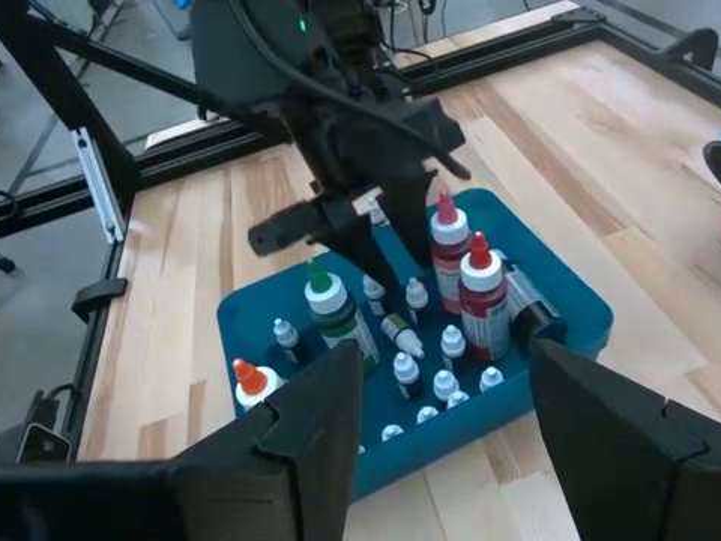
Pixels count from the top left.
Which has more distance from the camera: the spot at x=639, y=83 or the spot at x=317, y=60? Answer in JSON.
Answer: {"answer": "spot at x=639, y=83"}
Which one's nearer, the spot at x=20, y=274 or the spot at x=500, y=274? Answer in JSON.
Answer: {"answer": "spot at x=500, y=274"}
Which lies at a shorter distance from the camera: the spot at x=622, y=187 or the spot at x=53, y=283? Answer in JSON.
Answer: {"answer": "spot at x=622, y=187"}
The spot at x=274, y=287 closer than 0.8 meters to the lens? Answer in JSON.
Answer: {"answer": true}
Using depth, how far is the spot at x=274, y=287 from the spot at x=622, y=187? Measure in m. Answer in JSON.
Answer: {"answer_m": 0.360}
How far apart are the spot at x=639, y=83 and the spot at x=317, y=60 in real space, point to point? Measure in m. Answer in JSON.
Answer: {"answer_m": 0.517}
